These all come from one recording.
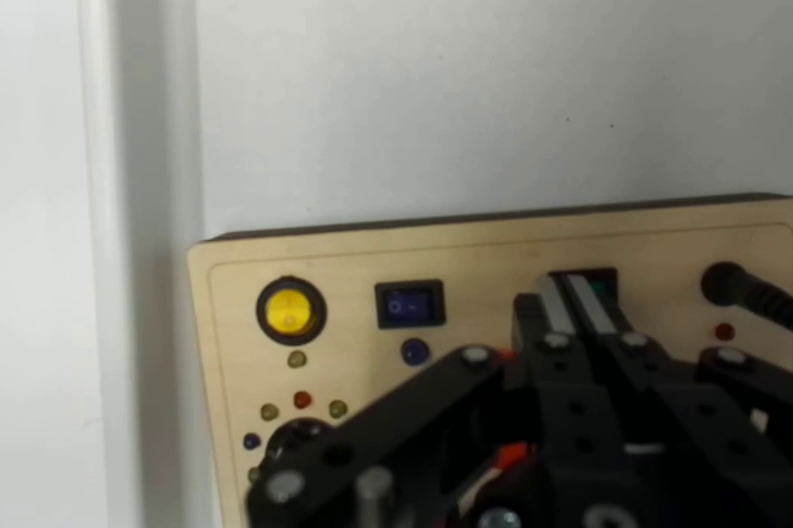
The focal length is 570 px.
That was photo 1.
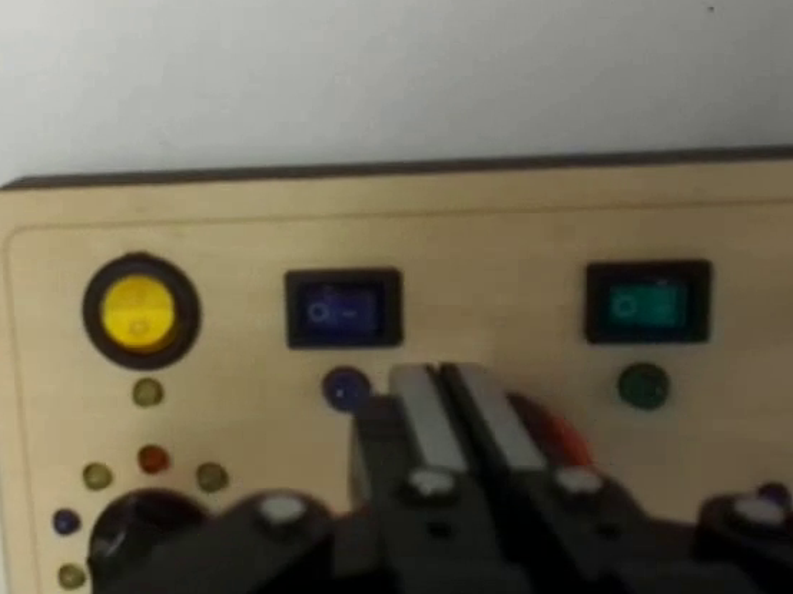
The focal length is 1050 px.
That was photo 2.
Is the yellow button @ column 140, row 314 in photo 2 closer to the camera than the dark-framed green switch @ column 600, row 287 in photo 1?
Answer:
no
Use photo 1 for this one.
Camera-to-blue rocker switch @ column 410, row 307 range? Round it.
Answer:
17 cm
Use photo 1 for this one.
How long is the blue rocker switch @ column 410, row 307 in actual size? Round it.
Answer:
2 cm
